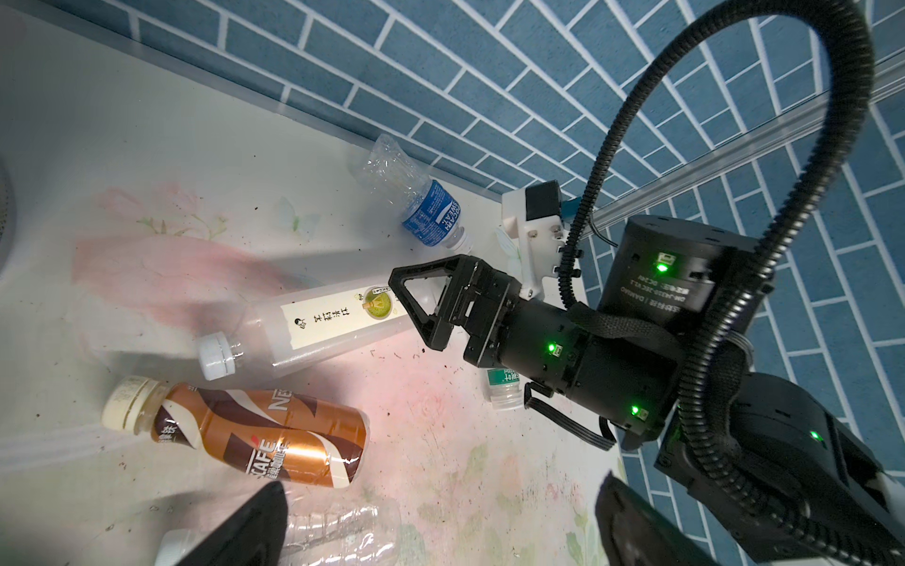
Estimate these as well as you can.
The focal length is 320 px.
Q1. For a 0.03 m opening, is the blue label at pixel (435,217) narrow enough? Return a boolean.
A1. false

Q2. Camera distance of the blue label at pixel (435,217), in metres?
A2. 0.374

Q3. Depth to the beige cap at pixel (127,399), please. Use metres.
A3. 0.199

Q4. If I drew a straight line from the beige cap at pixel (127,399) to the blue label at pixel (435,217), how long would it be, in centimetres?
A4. 30.0

